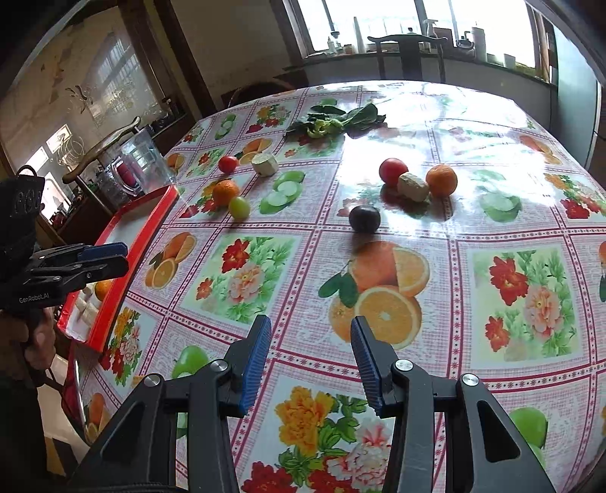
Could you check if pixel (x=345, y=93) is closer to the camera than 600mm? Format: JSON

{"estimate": true}

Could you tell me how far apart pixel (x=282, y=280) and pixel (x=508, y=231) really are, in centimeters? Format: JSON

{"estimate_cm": 21.0}

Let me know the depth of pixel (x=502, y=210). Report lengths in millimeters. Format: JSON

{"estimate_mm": 163}

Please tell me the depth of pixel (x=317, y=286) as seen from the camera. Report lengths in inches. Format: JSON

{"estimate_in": 7.2}

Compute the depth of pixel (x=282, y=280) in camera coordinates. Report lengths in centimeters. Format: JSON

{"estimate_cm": 19.5}

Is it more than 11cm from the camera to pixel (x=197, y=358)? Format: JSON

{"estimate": true}

